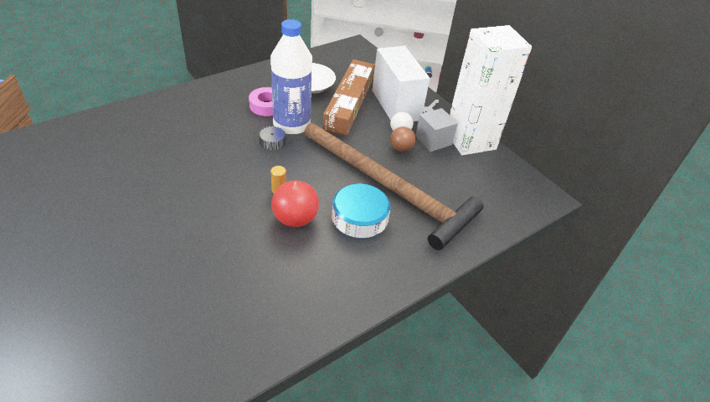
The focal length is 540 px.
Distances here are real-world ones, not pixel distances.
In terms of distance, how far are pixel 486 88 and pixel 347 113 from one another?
23.9cm

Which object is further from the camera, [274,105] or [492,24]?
[492,24]

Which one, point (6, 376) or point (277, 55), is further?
point (277, 55)

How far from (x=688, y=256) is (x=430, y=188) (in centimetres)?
169.1

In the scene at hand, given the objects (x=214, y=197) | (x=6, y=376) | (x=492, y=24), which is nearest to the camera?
(x=6, y=376)

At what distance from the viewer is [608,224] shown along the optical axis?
1.206 m

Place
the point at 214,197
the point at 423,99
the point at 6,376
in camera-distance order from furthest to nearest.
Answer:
the point at 423,99 → the point at 214,197 → the point at 6,376

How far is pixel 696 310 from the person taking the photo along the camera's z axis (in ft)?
6.191

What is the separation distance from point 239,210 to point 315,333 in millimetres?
236

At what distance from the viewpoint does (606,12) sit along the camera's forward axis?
102.9 cm

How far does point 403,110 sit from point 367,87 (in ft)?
0.375

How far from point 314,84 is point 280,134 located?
7.31 inches

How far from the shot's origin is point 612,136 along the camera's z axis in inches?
43.97

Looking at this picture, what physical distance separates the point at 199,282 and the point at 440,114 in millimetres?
491

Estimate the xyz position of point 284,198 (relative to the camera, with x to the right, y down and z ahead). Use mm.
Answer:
(-98, -3, 741)

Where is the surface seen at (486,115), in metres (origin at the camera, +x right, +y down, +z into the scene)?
(0.216, -0.139, 0.877)

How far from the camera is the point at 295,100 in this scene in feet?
2.894

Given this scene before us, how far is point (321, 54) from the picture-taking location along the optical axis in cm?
112.7

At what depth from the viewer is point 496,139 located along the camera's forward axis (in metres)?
0.926

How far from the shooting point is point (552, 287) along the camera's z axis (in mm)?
1430

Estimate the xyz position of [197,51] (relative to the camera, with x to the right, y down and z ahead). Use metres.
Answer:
(-0.721, -0.683, 2.447)

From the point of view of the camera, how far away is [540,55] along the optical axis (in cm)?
119.0

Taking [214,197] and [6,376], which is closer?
[6,376]
